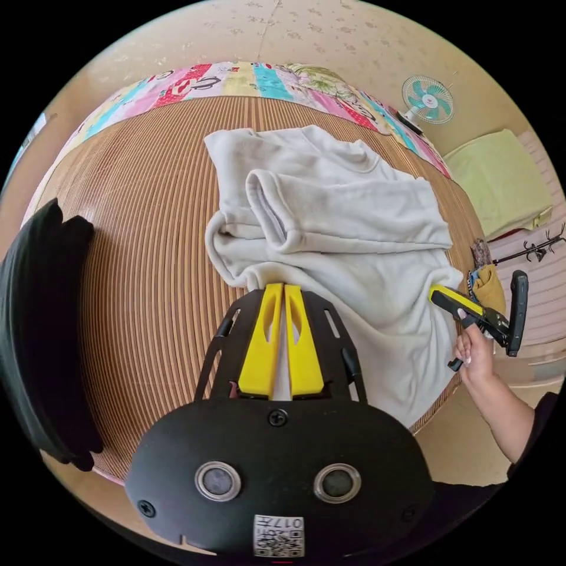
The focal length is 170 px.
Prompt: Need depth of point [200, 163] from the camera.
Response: approx. 19.2 centimetres

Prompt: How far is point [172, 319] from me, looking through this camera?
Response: approx. 15.8 centimetres

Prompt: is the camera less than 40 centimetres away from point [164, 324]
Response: yes

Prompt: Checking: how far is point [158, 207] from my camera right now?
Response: approx. 16.8 centimetres

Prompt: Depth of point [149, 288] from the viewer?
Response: approx. 15.4 centimetres

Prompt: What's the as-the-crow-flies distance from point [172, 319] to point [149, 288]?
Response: approx. 4.7 centimetres

